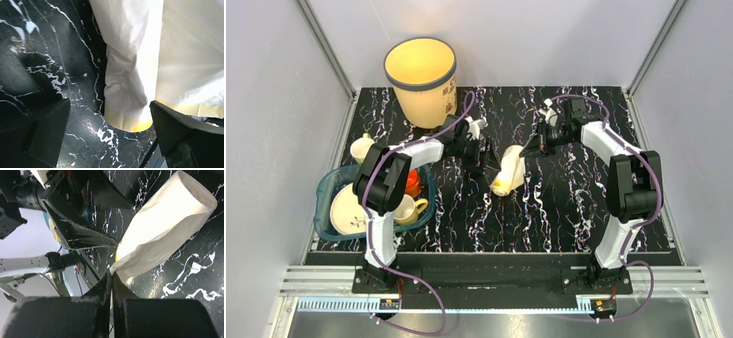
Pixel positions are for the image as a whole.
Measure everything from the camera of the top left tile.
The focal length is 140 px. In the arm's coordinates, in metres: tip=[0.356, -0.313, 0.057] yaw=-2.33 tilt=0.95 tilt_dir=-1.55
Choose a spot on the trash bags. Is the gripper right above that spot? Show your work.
Trash bags: pixel (129, 70)
Going straight down, the gripper lands at: (88, 93)
Offset right in the image ≈ 0.015 m
Offset up in the image ≈ 0.036 m
Image right, in the arm's axes = (cos(yaw), sin(yaw)) = (cos(-2.33), sin(-2.33)) = (-0.688, -0.725)
Image up, in the arm's axes = (-sin(yaw), cos(yaw)) = (0.725, -0.688)
Move = offset right * image right + offset up * image up = 0.015 * (-0.688, -0.725) + 0.036 * (0.725, -0.688) = (0.016, -0.036) m
Goal = tip + move = (0.356, -0.313) + (0.016, -0.036) = (0.372, -0.349) m
Distance to move = sqrt(0.016^2 + (-0.036)^2) = 0.039 m
Lined up (within 0.02 m)? 0.039 >= 0.02, so no
